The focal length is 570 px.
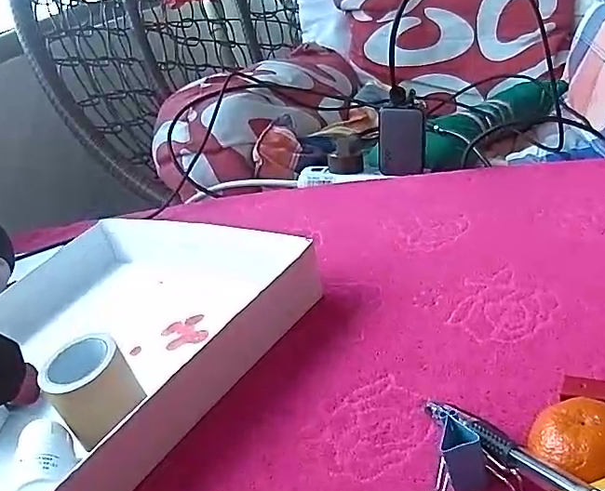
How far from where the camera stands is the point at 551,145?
560mm

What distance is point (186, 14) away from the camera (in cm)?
86.2

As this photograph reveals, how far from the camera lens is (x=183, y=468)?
0.864 ft

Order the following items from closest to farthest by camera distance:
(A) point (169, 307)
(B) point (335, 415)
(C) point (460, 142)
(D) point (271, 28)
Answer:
1. (B) point (335, 415)
2. (A) point (169, 307)
3. (C) point (460, 142)
4. (D) point (271, 28)

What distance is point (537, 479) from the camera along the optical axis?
0.173 metres

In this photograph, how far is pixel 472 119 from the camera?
0.619m

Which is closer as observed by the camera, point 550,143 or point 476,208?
point 476,208

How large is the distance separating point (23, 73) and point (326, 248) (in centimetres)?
64.6

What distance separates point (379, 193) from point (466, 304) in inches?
7.40

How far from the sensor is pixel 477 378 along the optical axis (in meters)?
0.262

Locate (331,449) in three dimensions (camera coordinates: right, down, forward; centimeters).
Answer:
(1.3, 9.2, 24.8)

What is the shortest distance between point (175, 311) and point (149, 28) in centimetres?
57.1

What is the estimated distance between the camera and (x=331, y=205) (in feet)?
1.592

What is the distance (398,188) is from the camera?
1.581 ft

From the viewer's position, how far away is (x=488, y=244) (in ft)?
1.205

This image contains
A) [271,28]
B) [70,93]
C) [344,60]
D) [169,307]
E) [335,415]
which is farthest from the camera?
[271,28]

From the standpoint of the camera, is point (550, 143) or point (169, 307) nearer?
point (169, 307)

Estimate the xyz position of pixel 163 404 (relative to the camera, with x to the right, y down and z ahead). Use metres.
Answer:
(-0.068, 0.075, 0.265)

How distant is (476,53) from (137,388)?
2.340ft

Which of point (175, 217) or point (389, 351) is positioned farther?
point (175, 217)

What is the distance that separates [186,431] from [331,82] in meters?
0.606

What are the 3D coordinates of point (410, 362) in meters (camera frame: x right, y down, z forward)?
(0.055, 0.059, 0.285)

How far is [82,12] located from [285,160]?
1.274 ft
